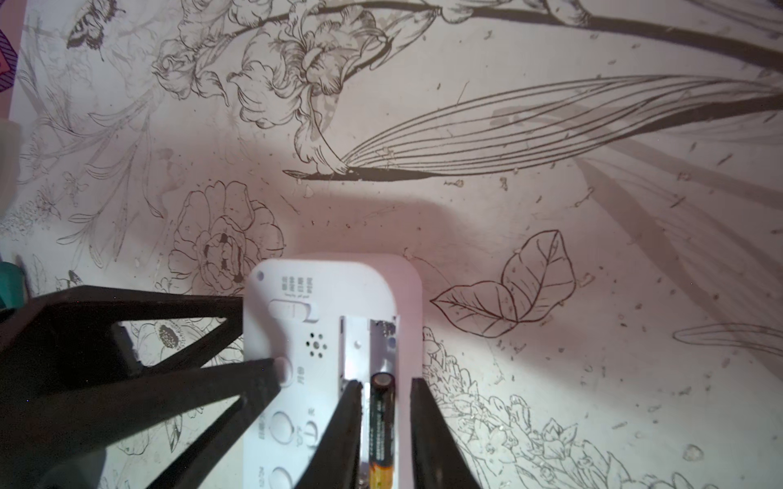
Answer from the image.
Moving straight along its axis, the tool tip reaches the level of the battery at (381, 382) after 0.8cm.
